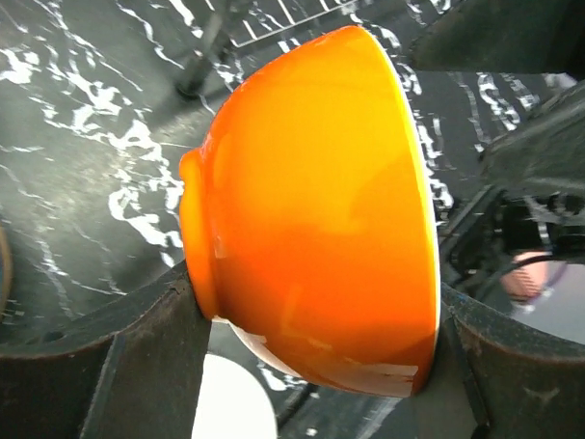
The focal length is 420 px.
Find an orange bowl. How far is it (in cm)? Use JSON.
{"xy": [310, 235], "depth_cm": 8.8}
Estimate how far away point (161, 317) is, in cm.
9.3
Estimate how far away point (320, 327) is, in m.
0.09
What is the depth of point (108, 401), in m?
0.07
